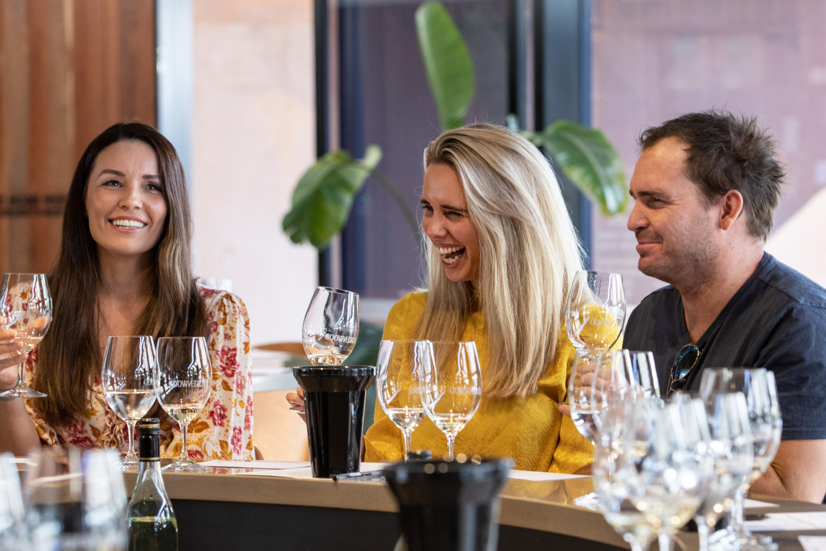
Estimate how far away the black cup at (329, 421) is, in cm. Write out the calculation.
Endpoints: (330, 365), (330, 476)
Physical size ≈ 16.7 cm
Size in the image = 476 - 365 = 111 px
Focal length ≈ 2090 px
Distance = focal length × physical size / size in the image = 2090 × 16.7 / 111 = 314.4 cm
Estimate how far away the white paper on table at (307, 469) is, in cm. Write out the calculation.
Endpoints: (243, 474), (382, 469)
Physical size ≈ 21.4 cm
Size in the image = √((382 - 243)² + (474 - 469)²) = 139 px
Distance = focal length × physical size / size in the image = 2090 × 21.4 / 139 = 321.8 cm
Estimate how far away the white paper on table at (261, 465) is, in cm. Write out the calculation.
Endpoints: (201, 462), (310, 465)
Physical size ≈ 17.5 cm
Size in the image = √((310 - 201)² + (465 - 462)²) = 109 px
Distance = focal length × physical size / size in the image = 2090 × 17.5 / 109 = 335.6 cm
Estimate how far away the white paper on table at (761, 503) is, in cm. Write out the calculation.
Endpoints: (743, 503), (779, 506)
Physical size ≈ 5.2 cm
Size in the image = √((779 - 743)² + (506 - 503)²) = 36 px
Distance = focal length × physical size / size in the image = 2090 × 5.2 / 36 = 301.9 cm
